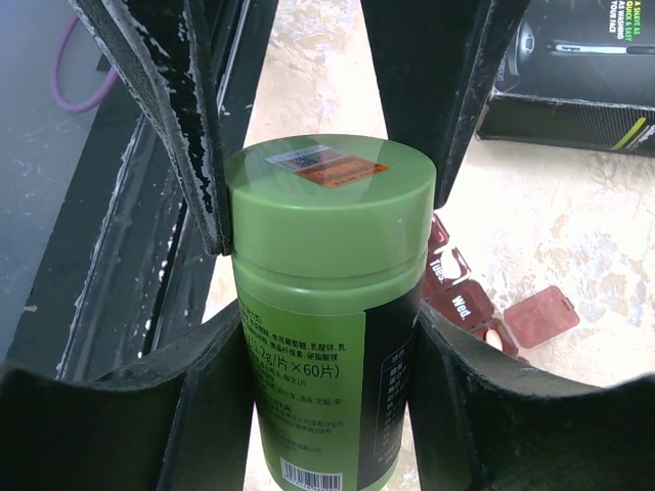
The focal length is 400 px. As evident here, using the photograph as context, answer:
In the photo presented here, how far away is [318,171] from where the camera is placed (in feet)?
0.30

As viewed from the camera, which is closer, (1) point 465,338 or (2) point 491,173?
(1) point 465,338

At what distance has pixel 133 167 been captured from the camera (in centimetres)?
35.6

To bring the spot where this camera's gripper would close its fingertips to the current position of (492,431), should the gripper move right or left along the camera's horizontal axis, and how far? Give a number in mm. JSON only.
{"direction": "right", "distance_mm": 27}

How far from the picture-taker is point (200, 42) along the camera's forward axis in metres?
0.06

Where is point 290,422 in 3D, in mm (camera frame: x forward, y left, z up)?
(107, 12, -46)

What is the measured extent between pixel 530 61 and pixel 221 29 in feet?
0.95

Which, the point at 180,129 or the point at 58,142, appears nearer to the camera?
the point at 180,129

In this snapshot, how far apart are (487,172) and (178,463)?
1.009 feet

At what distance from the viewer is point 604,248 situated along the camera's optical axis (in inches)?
11.38

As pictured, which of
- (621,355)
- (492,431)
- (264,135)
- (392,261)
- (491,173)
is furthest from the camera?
(264,135)

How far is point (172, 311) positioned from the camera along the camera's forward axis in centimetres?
32.1

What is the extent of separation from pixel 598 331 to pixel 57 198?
44.7cm

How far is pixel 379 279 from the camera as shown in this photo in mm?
87

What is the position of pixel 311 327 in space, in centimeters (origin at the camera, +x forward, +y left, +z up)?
(8.9, 0.5, -1.7)

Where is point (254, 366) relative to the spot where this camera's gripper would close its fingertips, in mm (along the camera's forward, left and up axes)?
(-41, 20, -13)

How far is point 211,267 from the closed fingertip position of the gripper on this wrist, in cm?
20.6

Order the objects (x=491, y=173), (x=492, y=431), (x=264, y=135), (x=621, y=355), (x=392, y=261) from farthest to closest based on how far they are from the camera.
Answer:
1. (x=264, y=135)
2. (x=491, y=173)
3. (x=621, y=355)
4. (x=392, y=261)
5. (x=492, y=431)

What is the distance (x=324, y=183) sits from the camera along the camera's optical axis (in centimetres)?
8.5

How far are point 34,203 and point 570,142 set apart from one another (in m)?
0.46

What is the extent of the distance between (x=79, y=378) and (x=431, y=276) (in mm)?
276

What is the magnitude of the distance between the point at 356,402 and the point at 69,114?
1.378 feet

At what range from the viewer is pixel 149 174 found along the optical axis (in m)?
0.35

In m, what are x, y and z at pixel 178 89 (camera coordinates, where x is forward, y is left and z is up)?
(0.064, 0.025, 0.026)

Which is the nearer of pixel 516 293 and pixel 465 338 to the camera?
pixel 465 338

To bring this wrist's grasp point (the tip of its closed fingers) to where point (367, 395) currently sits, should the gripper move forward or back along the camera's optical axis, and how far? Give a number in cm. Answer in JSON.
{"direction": "back", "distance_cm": 4.8}

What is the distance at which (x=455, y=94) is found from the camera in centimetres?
8.7
